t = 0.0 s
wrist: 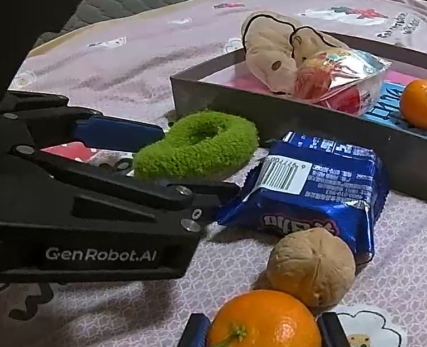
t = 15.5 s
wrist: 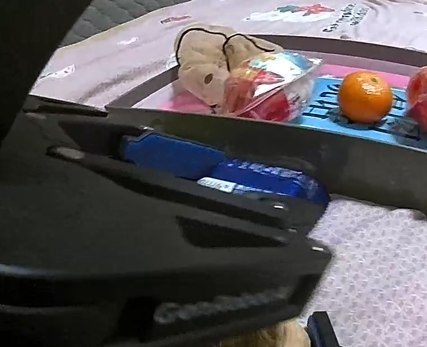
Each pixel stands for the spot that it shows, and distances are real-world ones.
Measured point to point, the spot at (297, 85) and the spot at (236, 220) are 15.0 centimetres apart.
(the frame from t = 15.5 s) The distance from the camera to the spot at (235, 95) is 19.9 centimetres.
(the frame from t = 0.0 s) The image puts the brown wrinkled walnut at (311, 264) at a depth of 10.2 centimetres.
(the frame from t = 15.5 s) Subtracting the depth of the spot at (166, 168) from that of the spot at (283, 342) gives -6.6 centimetres.
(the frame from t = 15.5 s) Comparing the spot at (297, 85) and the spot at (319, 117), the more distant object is the spot at (319, 117).
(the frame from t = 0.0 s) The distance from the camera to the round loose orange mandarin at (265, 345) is 8.7 centimetres.
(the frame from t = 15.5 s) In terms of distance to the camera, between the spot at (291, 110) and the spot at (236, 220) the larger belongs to the spot at (291, 110).
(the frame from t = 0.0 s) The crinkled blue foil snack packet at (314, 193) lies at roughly 13.4 centimetres from the camera.
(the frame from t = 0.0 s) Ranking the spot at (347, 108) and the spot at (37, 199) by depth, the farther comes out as the spot at (347, 108).
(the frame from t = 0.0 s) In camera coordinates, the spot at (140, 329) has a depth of 12.1 centimetres.
